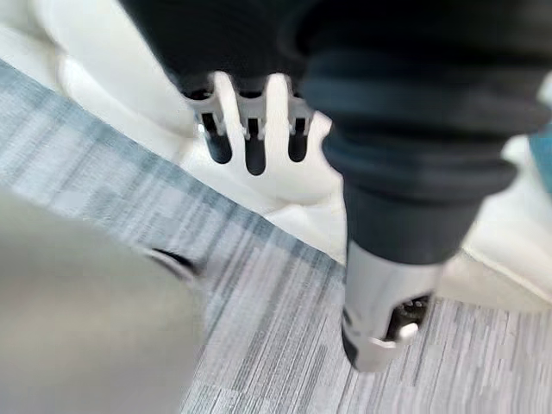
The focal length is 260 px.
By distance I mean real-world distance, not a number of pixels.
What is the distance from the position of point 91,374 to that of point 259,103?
17.1 centimetres

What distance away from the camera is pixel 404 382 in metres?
0.842

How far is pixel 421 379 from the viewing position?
0.883 meters

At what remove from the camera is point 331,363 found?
2.339ft

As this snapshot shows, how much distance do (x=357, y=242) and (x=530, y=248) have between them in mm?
417

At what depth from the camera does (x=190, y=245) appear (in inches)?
22.28

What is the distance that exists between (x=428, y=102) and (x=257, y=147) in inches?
5.27

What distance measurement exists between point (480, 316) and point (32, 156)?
1528 mm

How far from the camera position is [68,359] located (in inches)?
5.08

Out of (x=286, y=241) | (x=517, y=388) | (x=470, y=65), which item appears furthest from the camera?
(x=517, y=388)

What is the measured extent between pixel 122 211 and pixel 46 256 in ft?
1.389

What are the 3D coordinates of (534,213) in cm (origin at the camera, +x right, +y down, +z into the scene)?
(33.7, -0.1, 35.2)

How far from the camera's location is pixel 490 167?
0.053 m

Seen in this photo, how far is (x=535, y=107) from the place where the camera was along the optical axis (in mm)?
48

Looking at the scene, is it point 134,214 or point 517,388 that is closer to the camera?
point 134,214

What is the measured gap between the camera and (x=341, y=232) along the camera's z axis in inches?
16.89

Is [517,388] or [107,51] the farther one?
[517,388]

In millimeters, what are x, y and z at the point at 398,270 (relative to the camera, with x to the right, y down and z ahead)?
(29, 14, 66)

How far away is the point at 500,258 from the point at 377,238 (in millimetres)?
414

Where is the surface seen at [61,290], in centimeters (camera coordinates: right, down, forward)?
(-11.5, 4.0, 13.6)

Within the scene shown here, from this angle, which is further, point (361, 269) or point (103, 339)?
point (103, 339)

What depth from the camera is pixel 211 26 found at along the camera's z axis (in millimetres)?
62

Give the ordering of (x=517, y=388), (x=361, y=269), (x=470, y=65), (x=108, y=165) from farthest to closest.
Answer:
1. (x=517, y=388)
2. (x=108, y=165)
3. (x=361, y=269)
4. (x=470, y=65)
